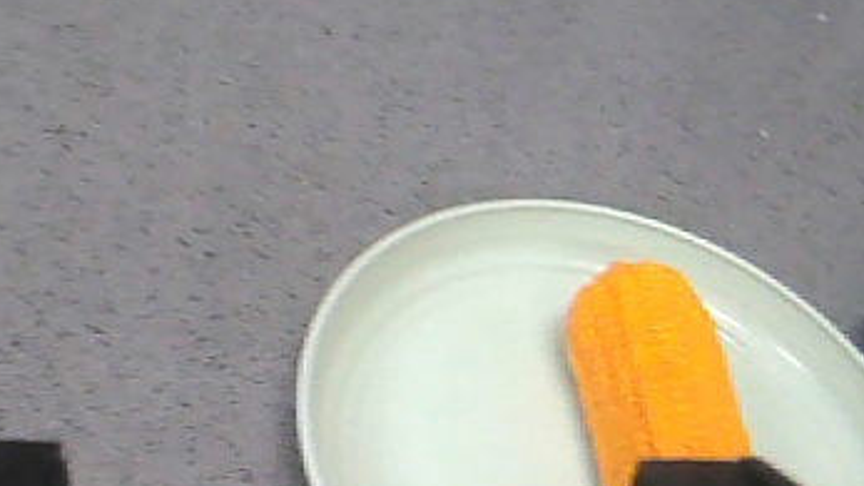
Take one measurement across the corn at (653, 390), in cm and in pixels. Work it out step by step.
Real size: about 4.4 cm
Opposite edges: (584, 410), (728, 370)
Apparent size = sqrt((728 - 584)^2 + (410 - 370)^2) = 149 px
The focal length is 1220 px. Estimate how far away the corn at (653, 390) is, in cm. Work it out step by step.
Depth = focal length * real size / apparent size = 1220 * 4.4 / 149 = 36.0 cm
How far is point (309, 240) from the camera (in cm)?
43.8
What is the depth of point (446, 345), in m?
0.41
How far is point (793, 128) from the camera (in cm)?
55.7
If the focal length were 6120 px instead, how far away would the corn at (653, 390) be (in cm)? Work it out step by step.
Depth = focal length * real size / apparent size = 6120 * 4.4 / 149 = 180.7 cm
